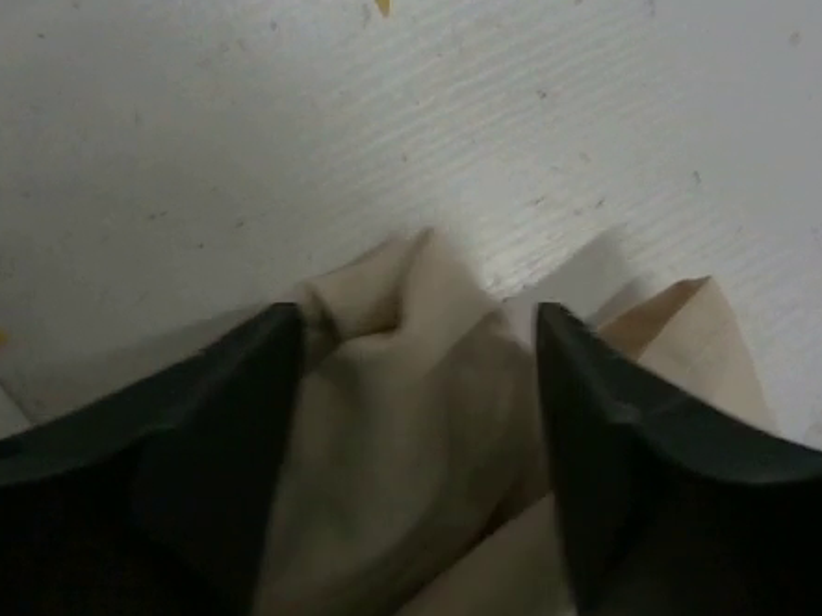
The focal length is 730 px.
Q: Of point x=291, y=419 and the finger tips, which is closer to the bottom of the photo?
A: point x=291, y=419
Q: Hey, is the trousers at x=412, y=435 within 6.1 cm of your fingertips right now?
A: yes
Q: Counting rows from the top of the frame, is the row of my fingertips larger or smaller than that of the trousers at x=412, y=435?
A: smaller
